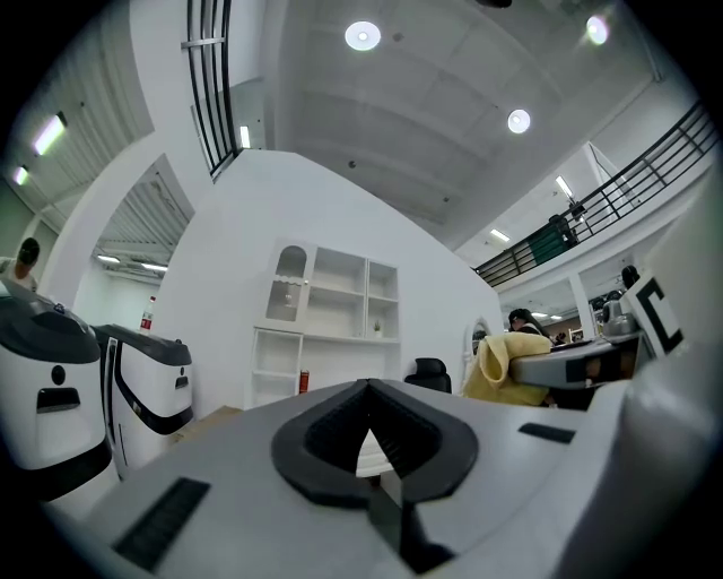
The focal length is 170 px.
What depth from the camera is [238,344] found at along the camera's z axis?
104.2 centimetres

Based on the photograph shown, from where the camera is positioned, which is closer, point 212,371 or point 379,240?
point 212,371

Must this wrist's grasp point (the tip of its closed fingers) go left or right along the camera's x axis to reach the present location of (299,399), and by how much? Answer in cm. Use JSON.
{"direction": "left", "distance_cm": 4.2}

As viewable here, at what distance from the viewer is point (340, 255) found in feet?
4.230

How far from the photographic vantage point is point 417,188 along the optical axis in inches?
149.62

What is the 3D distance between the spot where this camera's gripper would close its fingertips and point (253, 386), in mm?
1076

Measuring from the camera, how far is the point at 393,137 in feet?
9.251

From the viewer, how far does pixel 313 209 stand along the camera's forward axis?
64.45 inches

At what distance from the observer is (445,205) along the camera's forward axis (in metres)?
4.150

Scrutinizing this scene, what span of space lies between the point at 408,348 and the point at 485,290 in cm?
165.0

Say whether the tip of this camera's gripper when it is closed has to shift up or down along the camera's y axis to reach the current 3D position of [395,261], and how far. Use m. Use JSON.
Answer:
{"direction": "up", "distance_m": 0.372}

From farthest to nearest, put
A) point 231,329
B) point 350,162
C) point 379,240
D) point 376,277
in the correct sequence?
point 350,162, point 379,240, point 376,277, point 231,329

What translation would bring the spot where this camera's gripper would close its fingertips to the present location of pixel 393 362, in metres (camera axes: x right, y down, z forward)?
(0.216, 0.481, 1.130)

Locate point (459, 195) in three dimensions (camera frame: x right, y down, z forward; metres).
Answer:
(2.512, -2.589, 3.824)

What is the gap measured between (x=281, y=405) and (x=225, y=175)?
2616mm

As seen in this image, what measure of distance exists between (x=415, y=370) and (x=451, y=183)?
442.3cm

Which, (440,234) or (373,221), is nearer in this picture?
(373,221)

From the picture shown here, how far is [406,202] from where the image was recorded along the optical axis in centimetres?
416.1

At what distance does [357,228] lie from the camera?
1.721 metres

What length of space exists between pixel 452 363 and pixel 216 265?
235.5 centimetres

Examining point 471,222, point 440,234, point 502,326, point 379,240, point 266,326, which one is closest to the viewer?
point 266,326

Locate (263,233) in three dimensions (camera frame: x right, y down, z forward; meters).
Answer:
(-0.916, -0.539, 1.378)

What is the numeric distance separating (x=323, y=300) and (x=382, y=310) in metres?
0.510

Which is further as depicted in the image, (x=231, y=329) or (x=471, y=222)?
(x=471, y=222)

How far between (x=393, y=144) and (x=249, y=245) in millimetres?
3620

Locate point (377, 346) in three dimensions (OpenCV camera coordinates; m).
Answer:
(0.113, 0.453, 1.387)

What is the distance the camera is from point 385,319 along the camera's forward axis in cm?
142.5
